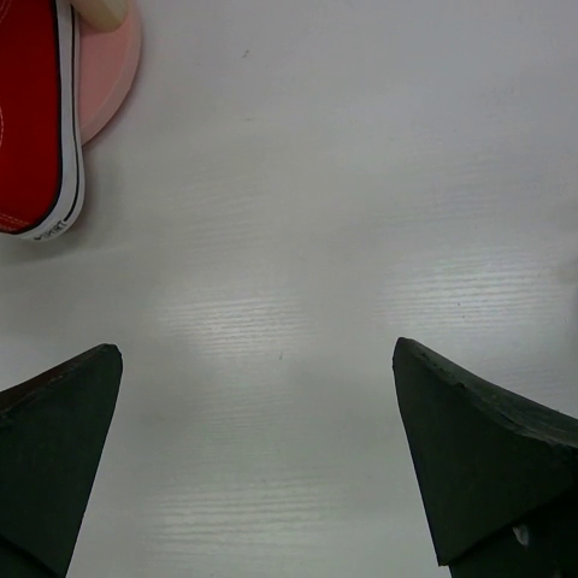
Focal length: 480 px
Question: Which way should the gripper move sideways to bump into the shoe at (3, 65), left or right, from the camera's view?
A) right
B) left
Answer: B) left

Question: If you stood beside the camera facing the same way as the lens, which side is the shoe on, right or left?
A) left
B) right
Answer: A) left

